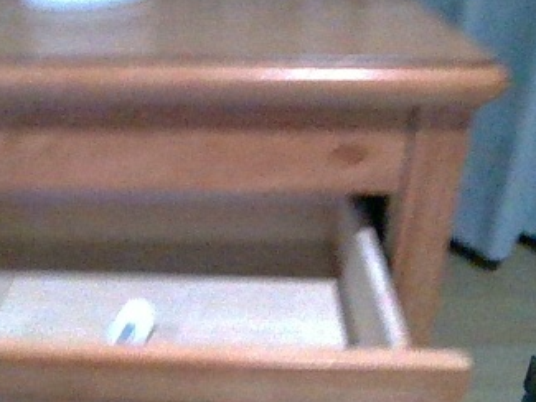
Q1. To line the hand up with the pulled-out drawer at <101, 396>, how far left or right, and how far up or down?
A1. 5.6 cm left / 15.5 cm down

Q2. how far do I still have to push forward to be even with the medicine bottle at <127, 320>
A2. 30.9 cm

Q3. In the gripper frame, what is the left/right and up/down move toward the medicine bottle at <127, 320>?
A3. 6.2 cm left / 22.8 cm down

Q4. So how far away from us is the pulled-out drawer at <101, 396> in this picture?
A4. 31.4 cm

